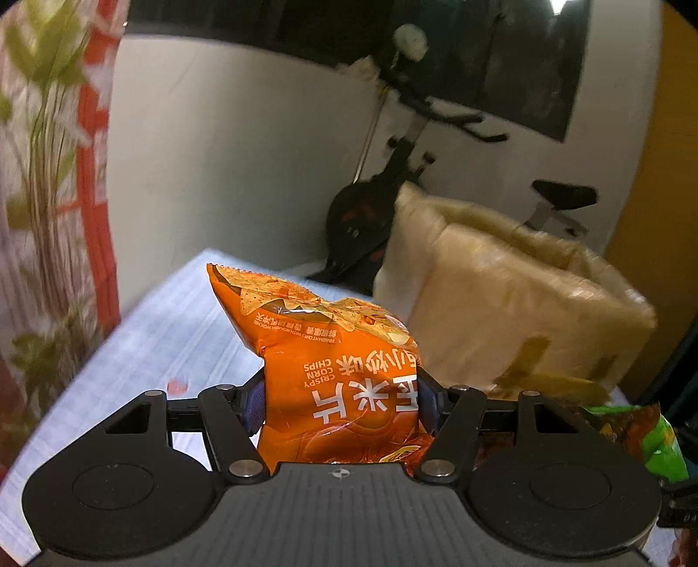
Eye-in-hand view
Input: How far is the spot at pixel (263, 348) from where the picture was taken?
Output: 12.2 cm
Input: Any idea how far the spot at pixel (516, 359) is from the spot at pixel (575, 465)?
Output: 24.7 cm
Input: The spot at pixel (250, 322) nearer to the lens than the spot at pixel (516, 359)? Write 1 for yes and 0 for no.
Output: 1
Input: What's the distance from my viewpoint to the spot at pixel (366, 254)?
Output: 141.1 cm
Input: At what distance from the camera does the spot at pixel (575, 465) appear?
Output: 5.0 cm
